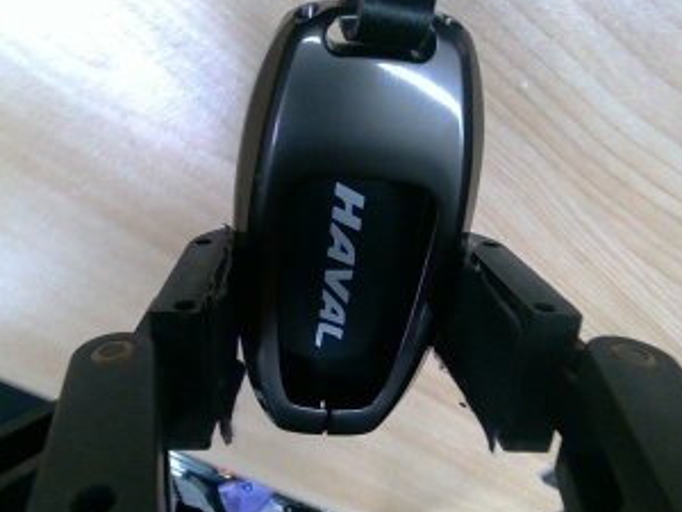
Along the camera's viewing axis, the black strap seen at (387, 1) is 2.5 in out.
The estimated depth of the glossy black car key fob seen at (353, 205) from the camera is 2.9 in.
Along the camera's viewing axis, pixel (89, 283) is 6.4 in out.
